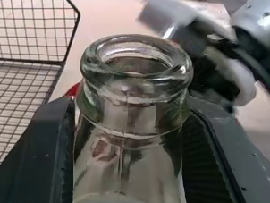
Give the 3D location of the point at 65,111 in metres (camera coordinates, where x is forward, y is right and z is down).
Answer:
(0.089, -0.017, 0.002)

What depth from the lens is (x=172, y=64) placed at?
0.092 m

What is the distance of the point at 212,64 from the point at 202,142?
20.8 centimetres

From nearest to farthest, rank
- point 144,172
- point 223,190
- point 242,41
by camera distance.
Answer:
point 223,190, point 144,172, point 242,41

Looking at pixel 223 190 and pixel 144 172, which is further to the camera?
pixel 144 172

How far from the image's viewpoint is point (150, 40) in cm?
10.3

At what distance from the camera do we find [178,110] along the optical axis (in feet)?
0.283

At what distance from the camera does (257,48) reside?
302 millimetres

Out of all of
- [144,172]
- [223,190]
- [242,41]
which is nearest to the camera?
[223,190]

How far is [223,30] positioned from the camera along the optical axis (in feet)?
0.908

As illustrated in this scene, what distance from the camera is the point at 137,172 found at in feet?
0.298

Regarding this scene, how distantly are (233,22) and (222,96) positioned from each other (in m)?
0.062

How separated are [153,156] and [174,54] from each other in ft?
0.089

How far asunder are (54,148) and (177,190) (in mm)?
42

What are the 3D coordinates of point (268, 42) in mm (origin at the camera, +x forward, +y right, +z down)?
(304, 110, -49)

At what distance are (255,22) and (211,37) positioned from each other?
0.048m

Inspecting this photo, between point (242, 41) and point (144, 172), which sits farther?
point (242, 41)

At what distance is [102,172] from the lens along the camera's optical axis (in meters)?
0.093

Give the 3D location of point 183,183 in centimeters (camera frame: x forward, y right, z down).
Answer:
(9.5, 1.3, 2.1)

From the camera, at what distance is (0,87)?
0.393 m

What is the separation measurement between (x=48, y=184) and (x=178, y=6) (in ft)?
0.727

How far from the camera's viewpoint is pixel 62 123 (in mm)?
83

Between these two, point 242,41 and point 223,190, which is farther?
point 242,41
